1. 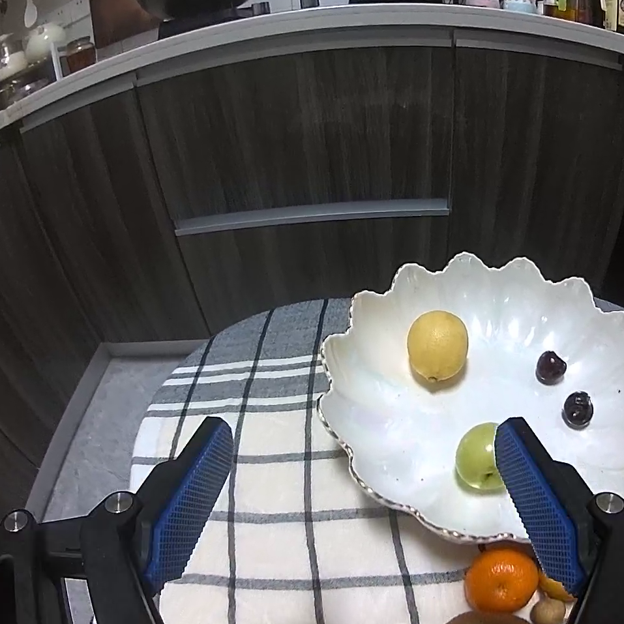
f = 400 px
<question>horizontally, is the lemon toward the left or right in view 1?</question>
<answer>right</answer>
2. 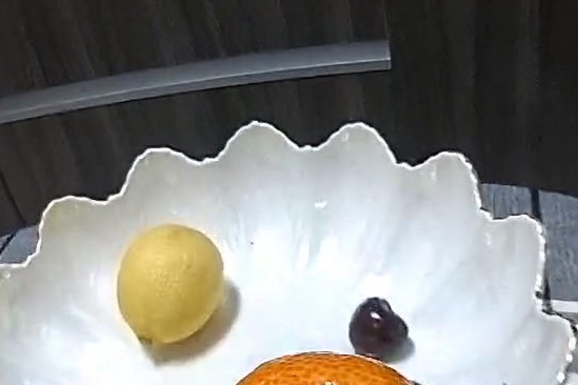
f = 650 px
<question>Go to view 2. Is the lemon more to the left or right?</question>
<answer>left</answer>
